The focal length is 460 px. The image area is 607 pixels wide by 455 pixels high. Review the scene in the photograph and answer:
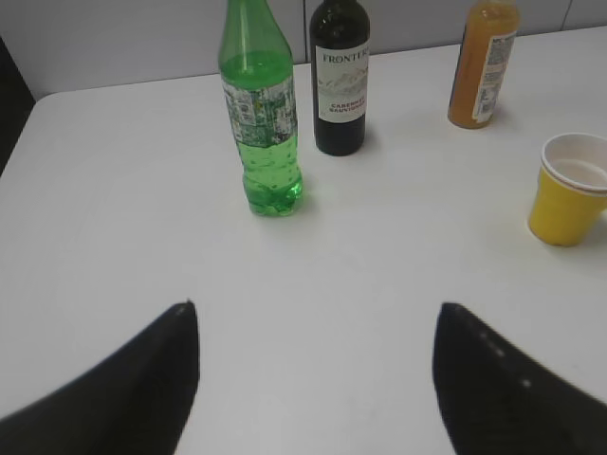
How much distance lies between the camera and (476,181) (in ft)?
1.737

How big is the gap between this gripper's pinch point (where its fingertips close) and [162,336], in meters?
0.040

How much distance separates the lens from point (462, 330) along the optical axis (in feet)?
0.333

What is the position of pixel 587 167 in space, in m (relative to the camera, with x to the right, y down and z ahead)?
(0.257, -0.043, 0.430)

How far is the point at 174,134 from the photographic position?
23.94 inches

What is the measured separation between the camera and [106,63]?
68.4 cm

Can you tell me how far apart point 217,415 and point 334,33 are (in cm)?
34.7

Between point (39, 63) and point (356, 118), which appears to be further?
point (39, 63)

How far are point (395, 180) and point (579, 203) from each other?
0.187 metres

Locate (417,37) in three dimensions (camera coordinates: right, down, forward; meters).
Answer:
(0.174, -0.277, 0.733)

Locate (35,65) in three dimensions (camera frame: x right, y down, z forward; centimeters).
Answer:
(-38.7, -21.2, 67.0)

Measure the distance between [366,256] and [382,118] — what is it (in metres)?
0.238

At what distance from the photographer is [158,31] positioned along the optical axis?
66.5 centimetres

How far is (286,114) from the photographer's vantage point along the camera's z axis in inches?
16.01

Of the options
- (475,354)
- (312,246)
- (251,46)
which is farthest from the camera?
(312,246)

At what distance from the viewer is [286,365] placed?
381 mm

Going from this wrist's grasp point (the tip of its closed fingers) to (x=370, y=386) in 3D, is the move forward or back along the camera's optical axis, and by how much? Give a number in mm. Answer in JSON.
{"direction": "forward", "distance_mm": 247}

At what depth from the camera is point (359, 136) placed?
0.554 m

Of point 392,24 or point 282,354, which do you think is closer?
point 282,354

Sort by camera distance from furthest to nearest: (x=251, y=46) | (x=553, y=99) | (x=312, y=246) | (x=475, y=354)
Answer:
(x=553, y=99) > (x=312, y=246) > (x=251, y=46) > (x=475, y=354)

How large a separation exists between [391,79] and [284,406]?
498mm

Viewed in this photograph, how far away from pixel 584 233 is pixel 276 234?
0.296 m

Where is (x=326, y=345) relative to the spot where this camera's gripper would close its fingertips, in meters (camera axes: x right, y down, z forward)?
(0.015, 0.078, 0.272)

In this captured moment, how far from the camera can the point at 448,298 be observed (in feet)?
1.384

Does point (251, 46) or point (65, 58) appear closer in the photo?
point (251, 46)

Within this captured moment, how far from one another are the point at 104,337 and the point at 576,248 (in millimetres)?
446

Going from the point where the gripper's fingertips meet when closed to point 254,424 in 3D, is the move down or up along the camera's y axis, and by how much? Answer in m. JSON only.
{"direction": "down", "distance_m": 0.125}
